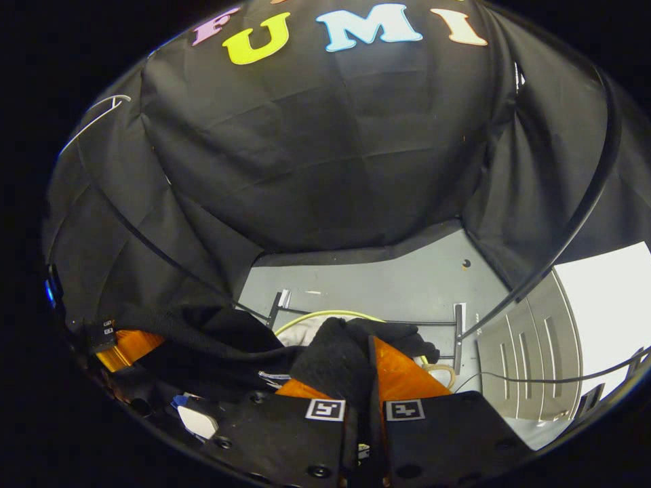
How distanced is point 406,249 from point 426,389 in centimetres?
103.2

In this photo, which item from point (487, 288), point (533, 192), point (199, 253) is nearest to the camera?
point (533, 192)

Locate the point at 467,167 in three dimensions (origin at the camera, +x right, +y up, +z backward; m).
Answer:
(0.586, 0.385, -0.725)

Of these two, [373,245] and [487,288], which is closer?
[487,288]

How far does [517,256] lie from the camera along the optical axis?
2.182ft

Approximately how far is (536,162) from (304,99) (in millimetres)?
886

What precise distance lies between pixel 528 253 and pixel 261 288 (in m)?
1.377

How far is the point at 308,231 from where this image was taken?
1072mm

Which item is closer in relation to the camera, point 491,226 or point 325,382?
point 325,382

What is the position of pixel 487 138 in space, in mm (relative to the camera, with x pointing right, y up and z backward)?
(626, 505, -599)

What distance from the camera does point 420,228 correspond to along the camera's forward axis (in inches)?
40.61

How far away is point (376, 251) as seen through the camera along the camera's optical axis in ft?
3.619

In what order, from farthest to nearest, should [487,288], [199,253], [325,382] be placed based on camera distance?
[199,253], [487,288], [325,382]

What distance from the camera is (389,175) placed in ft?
2.638

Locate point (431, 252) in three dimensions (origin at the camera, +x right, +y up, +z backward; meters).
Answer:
(0.519, -0.046, -0.975)

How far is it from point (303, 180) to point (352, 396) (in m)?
0.876

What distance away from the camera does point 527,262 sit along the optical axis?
615 mm

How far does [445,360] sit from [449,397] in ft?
2.570

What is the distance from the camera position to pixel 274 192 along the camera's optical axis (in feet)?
2.971

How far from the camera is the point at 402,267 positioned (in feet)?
3.251

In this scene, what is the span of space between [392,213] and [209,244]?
96.9 cm

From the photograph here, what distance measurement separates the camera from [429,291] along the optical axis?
33.57 inches

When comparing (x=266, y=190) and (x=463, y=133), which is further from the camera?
(x=266, y=190)
